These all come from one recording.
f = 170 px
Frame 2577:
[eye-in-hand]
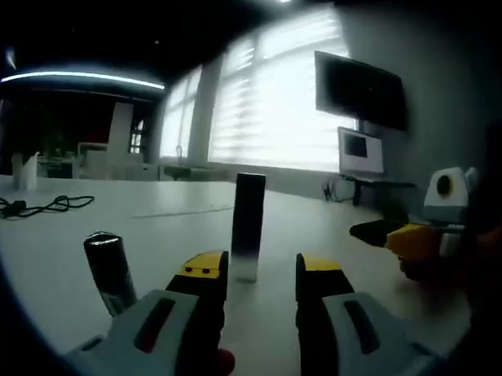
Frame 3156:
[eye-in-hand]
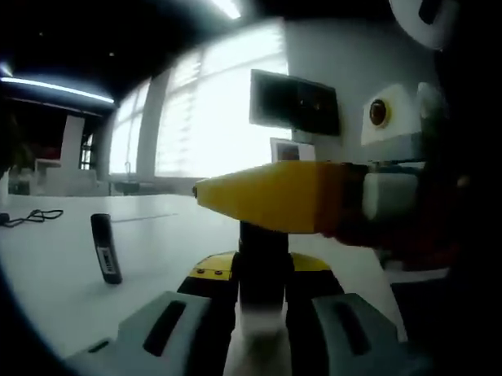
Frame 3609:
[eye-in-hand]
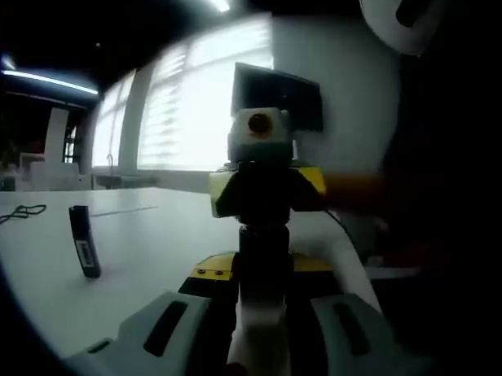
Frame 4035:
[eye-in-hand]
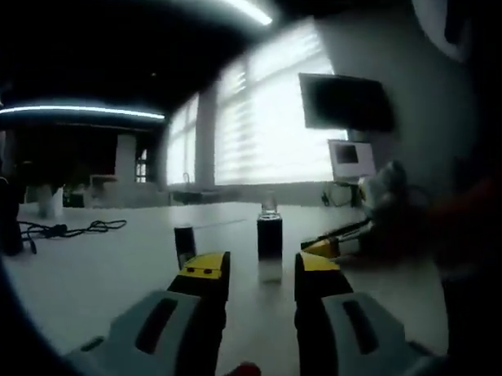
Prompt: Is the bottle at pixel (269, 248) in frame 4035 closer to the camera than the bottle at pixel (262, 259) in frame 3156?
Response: Nope

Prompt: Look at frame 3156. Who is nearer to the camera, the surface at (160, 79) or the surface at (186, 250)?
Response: The surface at (186, 250)

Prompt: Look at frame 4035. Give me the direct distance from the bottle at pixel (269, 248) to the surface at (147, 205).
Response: Around 1.36 m

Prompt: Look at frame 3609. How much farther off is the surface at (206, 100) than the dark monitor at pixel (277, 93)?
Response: Around 0.58 m

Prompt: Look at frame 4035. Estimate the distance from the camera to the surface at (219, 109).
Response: Around 2.41 m

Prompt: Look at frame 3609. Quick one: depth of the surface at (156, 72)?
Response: Around 1.87 m

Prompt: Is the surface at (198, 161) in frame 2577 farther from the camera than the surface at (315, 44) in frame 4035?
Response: Yep

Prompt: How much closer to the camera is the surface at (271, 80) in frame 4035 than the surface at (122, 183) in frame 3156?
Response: 0.26 m

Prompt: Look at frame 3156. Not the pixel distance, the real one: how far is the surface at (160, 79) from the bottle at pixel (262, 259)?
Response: Around 3.26 m

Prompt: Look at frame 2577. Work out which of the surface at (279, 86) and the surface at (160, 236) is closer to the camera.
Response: The surface at (160, 236)

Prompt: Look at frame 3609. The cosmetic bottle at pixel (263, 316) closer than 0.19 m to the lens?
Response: Yep

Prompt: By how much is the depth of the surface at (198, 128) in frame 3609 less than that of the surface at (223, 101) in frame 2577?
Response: 0.48 m

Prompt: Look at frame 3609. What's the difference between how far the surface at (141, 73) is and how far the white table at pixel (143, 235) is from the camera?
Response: Around 1.71 m

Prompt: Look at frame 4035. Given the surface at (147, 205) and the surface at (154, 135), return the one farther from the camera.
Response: The surface at (154, 135)

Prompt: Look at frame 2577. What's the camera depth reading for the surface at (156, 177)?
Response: Around 2.48 m

